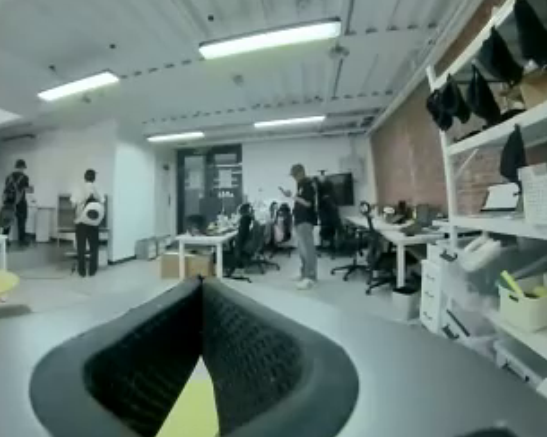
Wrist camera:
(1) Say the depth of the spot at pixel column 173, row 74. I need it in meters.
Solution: Approximately 2.905 m
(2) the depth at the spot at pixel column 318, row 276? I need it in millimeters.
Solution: Approximately 4280 mm
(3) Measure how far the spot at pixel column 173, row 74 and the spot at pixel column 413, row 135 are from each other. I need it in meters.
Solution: Approximately 3.348 m
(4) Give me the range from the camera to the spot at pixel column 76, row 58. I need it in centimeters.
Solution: Approximately 215.7 cm
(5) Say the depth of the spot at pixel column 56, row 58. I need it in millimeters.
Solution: Approximately 2055 mm
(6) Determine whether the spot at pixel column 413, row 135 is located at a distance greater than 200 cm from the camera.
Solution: Yep
